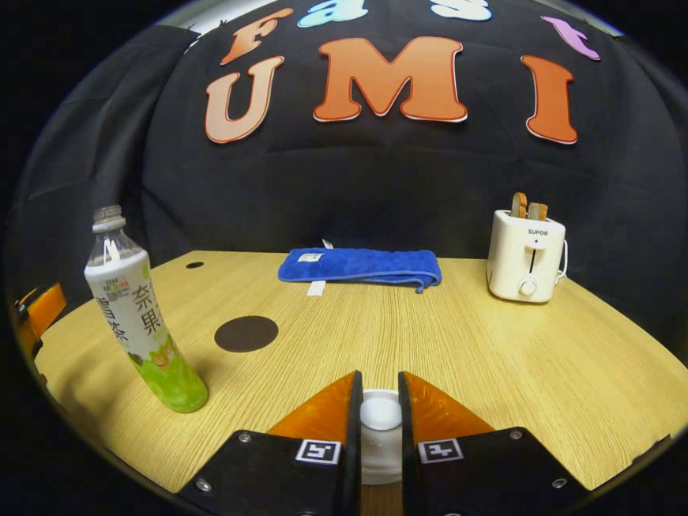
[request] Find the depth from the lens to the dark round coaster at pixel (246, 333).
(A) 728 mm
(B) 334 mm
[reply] B
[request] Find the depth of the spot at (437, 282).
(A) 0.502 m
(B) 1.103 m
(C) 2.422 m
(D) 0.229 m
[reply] A
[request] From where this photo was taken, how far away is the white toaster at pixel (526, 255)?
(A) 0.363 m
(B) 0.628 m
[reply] A
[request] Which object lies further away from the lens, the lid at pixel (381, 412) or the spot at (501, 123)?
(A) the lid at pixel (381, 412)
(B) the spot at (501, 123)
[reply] B
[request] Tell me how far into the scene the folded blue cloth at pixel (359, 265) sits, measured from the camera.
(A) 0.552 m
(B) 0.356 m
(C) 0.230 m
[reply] A
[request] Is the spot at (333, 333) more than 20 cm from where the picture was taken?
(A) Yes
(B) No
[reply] A
